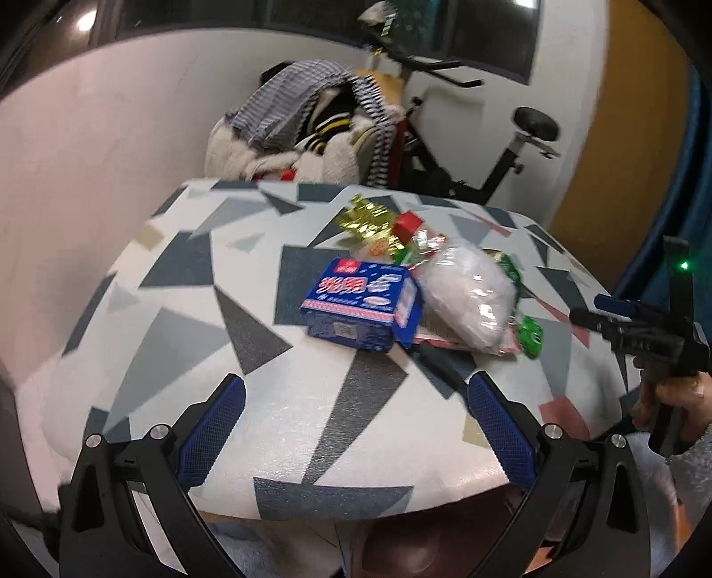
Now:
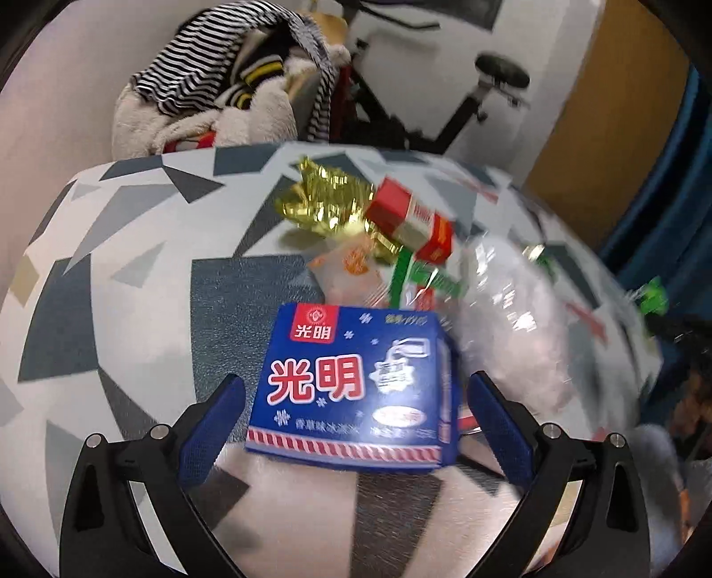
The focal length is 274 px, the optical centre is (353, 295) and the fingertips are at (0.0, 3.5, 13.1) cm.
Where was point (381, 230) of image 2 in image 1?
[400, 241]
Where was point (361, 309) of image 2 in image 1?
[371, 263]
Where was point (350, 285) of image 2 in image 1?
[370, 259]
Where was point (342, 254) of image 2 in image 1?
[369, 246]
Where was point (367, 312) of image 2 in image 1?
[374, 264]
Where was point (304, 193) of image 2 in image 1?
[355, 216]
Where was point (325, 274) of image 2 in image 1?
[358, 256]
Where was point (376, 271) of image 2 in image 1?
[389, 259]
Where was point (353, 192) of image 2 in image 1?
[387, 219]
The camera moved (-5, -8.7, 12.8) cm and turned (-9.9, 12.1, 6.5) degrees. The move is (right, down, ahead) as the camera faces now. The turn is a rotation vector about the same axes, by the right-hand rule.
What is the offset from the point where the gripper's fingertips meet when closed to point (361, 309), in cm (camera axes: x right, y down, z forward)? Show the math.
Same point in image 1: (371, 263)
Lens distortion: small
Without the rotation = (371, 263) rotated by (9.9, -12.1, -6.5) degrees = (306, 214)
Shift in y = 214 - 309 = -95 px
Pixels from centre = 214 - 295 = -81 px
Depth = (focal length · move down - pixels from centre · move ahead) / shift = (274 · (-8.7) - (-81) · 12.8) / (-95) = (-2383.8 - (-1036.8)) / (-95) = -1347 / (-95) = 14.2 cm
Right of the camera = (x - centre x) · depth / focal length = (361 - 353) · 14.2 / 274 = 0.4 cm
Down from the camera = (y - centre y) · depth / focal length = (309 - 295) · 14.2 / 274 = 0.7 cm
From the fingertips = (right, down, depth) - fingertips = (0.4, 0.7, 14.2) - (0.0, 3.5, 13.1) = (0.4, -2.8, 1.1) cm
Would the fingertips close on that exact spot? no
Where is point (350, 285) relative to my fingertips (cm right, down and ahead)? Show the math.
Same point in image 1: (370, 259)
Lens distortion: small
Without the rotation = (370, 259) rotated by (9.9, -12.1, -6.5) degrees = (304, 210)
Shift in y = 210 - 285 = -75 px
Pixels from centre = 210 - 295 = -85 px
Depth = (focal length · move down - pixels from centre · move ahead) / shift = (274 · (-8.7) - (-85) · 12.8) / (-75) = (-2383.8 - (-1088)) / (-75) = -1295.8 / (-75) = 17.3 cm
Right of the camera = (x - centre x) · depth / focal length = (350 - 353) · 17.3 / 274 = -0.2 cm
Down from the camera = (y - centre y) · depth / focal length = (285 - 295) · 17.3 / 274 = -0.6 cm
From the fingertips = (right, down, depth) - fingertips = (-0.2, -0.6, 17.3) - (0.0, 3.5, 13.1) = (-0.2, -4.1, 4.2) cm
Would the fingertips close on that exact spot? no
